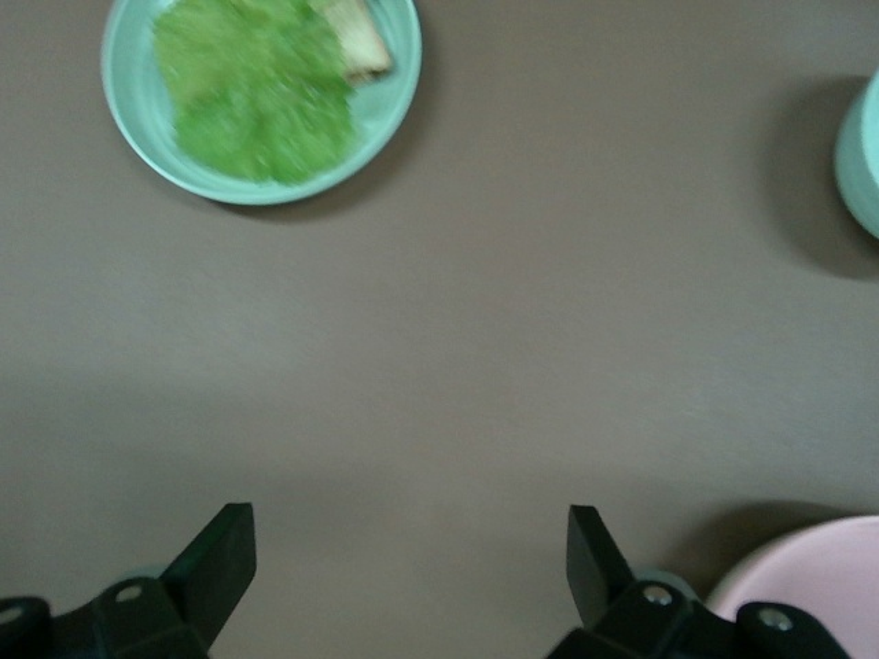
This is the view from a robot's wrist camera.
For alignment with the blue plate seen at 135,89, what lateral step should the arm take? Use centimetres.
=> 18.6 left
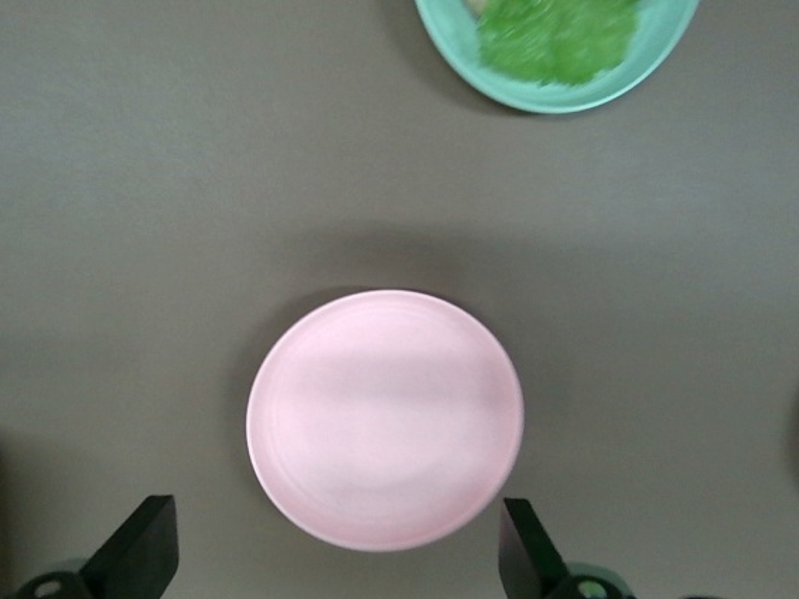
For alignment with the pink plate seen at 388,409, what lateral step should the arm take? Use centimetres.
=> 2.2 right
